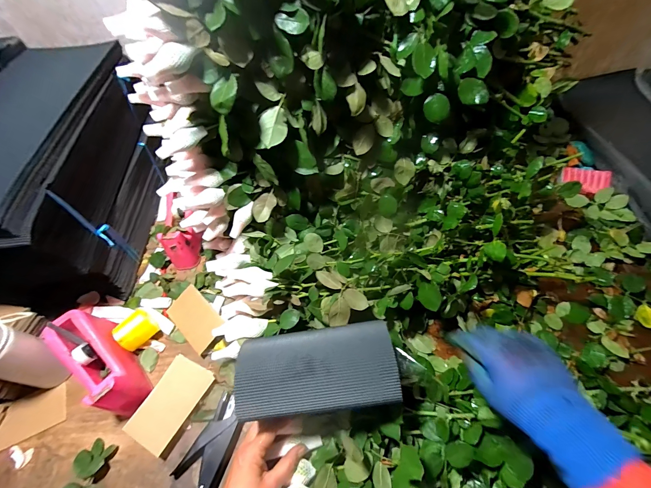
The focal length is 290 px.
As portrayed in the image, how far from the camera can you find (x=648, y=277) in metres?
0.67

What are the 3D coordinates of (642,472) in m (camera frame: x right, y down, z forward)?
(0.263, 0.190, 0.243)

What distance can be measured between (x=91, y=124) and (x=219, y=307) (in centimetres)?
44.2

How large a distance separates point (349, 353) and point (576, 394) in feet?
0.77

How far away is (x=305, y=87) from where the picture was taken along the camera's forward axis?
46.4 cm

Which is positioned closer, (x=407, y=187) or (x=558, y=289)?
(x=407, y=187)

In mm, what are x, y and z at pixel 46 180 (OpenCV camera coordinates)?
(-456, -104, 478)

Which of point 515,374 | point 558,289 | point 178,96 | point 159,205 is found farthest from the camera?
point 159,205

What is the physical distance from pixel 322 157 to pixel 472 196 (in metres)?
0.30

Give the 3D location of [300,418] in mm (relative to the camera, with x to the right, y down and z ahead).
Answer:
(-37, 263, 441)

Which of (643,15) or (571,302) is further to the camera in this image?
(643,15)

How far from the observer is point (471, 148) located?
564 millimetres

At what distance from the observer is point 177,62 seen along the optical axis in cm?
36.6

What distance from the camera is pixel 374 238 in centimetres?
57.3

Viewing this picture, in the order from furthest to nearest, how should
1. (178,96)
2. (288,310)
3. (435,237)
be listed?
(435,237), (288,310), (178,96)

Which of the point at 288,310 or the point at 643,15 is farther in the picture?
the point at 643,15

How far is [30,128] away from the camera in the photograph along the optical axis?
2.133ft

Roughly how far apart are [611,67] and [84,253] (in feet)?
5.01

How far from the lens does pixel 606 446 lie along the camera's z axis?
255 millimetres

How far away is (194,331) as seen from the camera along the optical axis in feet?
1.98

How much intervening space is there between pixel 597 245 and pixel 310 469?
31.24 inches

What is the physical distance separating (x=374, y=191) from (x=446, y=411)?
39.4cm

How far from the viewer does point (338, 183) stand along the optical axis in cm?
58.7
